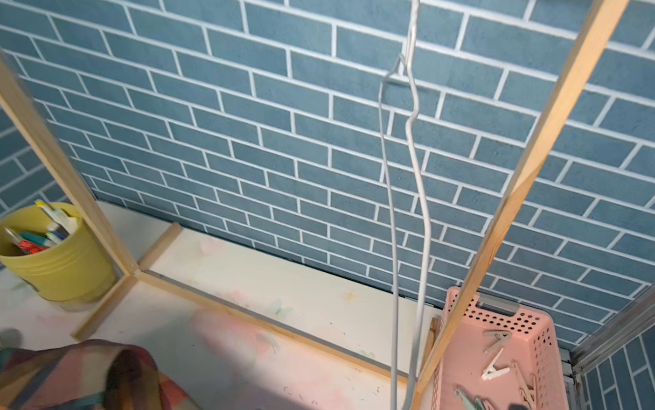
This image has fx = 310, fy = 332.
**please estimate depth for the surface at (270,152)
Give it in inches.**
24.2

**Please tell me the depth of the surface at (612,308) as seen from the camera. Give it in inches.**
19.2

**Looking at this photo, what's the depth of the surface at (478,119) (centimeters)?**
42.0

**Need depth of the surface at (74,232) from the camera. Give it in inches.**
22.9

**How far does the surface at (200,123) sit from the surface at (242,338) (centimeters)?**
37.5

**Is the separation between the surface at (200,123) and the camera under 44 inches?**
yep

